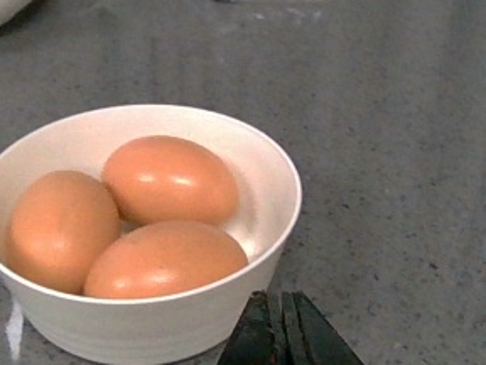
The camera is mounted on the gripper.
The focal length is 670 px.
> If someone assumed the egg near (166, 257) was exactly as large as the bowl near (169, 328), would they overestimate or underestimate the size of the egg near (166, 257)?
overestimate
> If you need the shorter item, which of the egg near (166, 257) or the bowl near (169, 328) should you not choose?
the bowl
